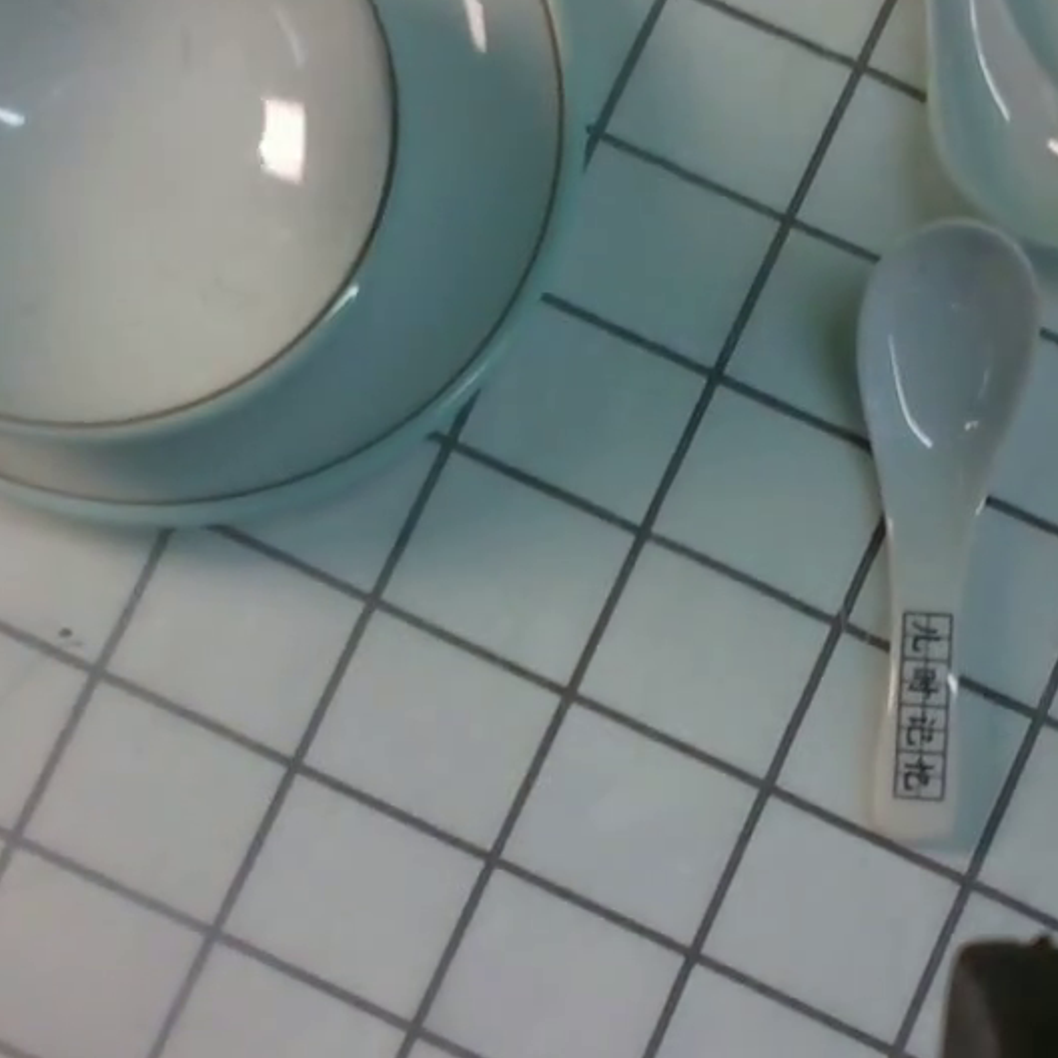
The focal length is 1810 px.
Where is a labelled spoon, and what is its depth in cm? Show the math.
Pixel: (954, 287)
Endpoints: (869, 827), (965, 221)
Apparent size = √((965 − 869)² + (827 − 221)²) = 614 px
Physical size ≈ 13.3 cm
Distance = focal length × physical size / apparent size = 1810 × 13.3 / 614 = 39.2 cm
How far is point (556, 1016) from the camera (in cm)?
39.1
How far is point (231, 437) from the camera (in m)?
0.385
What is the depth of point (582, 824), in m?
0.397
